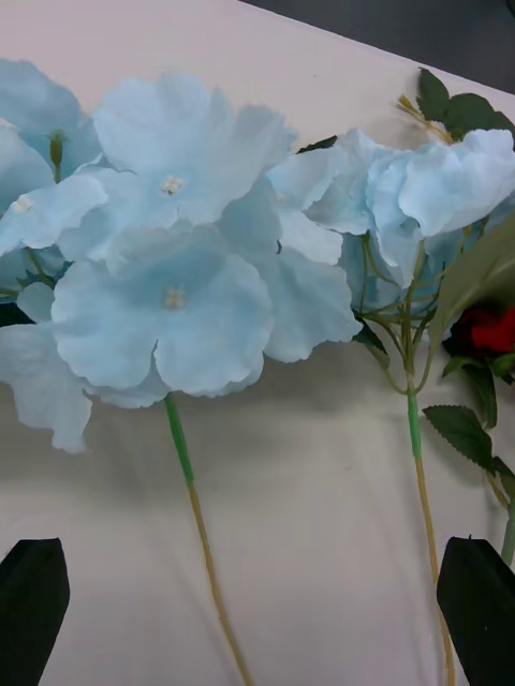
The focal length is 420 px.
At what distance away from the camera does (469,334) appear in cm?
23.5

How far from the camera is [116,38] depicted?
0.227 metres

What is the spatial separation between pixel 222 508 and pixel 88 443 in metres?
0.067

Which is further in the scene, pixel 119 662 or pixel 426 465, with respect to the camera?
pixel 426 465

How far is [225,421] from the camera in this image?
0.202 metres

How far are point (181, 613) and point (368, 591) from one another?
3.65 inches

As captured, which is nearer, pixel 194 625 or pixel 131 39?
pixel 194 625

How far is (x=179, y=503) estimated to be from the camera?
187mm

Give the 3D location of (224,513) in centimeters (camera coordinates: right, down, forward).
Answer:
(-1.4, 7.8, 19.2)

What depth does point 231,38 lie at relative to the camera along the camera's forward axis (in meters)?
0.254

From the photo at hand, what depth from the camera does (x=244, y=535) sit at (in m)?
0.193

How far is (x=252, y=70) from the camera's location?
0.835 feet

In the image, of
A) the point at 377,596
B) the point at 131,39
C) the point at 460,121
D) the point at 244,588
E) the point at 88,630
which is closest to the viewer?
the point at 88,630

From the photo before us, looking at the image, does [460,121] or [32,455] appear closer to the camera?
[32,455]

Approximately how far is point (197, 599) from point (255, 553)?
31 millimetres

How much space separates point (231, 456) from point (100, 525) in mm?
63

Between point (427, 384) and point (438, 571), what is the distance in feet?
0.333

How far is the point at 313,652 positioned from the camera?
7.54 inches

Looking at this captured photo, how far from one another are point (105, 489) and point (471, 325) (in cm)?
20.4

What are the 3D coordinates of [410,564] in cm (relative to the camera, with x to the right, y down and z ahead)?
(8.1, 11.6, 21.8)

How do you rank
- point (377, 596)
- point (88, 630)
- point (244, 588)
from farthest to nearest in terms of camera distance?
point (377, 596), point (244, 588), point (88, 630)

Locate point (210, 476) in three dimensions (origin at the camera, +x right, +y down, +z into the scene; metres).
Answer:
(-0.020, 0.062, 0.194)

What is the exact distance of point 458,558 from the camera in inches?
3.72
